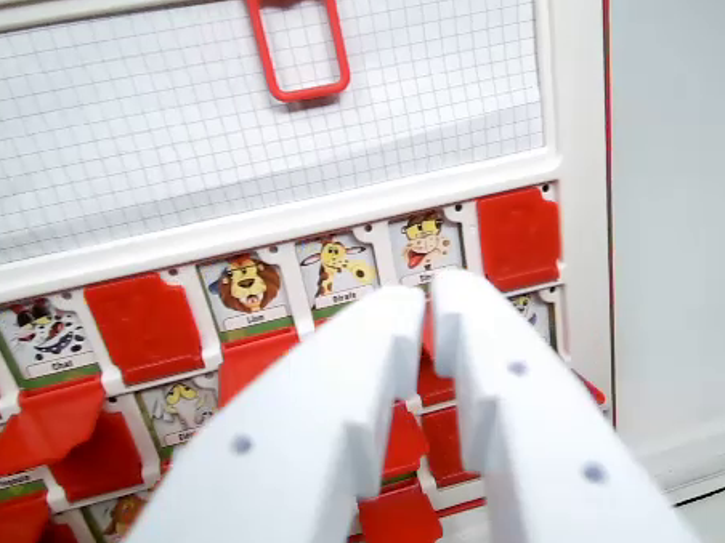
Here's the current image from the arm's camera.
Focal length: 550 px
Give a pixel on a giraffe card, and its distance along the optical axis in m. column 339, row 268, 0.19m
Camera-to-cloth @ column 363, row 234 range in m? I'd need a view that shows the cloth, and this one doesn't.
Where along the depth axis is the game board @ column 583, row 61, counting from the camera in m? 0.17m
